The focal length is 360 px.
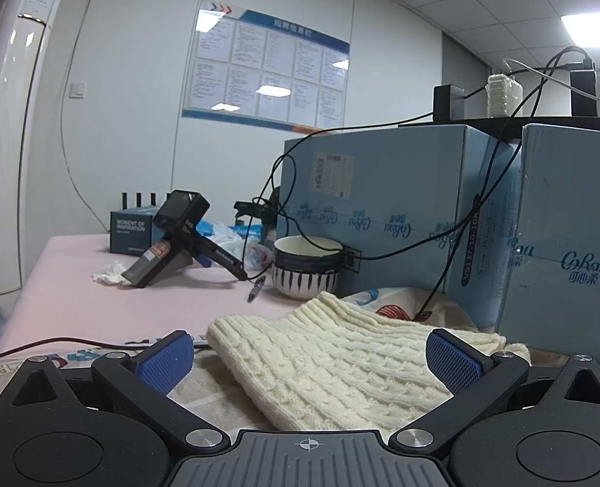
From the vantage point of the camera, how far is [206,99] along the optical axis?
6.314 ft

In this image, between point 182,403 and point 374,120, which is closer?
point 182,403

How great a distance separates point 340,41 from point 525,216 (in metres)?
2.458

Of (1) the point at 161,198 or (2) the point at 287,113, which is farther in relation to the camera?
(2) the point at 287,113

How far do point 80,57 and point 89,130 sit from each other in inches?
16.45

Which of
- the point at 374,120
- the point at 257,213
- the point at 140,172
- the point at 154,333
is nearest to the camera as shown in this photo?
the point at 154,333

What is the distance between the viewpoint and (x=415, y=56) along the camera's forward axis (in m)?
2.715

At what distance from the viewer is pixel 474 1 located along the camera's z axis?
218.0cm

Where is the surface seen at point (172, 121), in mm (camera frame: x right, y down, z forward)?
(-716, -682, 1840)

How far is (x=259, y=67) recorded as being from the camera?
2.053 metres

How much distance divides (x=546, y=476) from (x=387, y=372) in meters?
0.211

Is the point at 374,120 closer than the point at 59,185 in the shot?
No

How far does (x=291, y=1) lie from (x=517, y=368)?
258.6 cm

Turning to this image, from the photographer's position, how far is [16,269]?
45.82 inches

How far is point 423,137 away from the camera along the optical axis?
0.434m

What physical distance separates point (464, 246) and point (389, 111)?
8.353 ft

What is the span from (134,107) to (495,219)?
1.866 meters

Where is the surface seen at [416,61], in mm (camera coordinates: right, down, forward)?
(1004, -1583, 2725)

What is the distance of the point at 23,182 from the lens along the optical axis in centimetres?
114.5

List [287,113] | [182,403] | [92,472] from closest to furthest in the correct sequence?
[92,472]
[182,403]
[287,113]

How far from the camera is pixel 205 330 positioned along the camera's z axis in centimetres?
41.3

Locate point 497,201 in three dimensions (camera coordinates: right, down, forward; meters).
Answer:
(0.256, -0.055, 0.415)

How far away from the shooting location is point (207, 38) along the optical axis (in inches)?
72.18
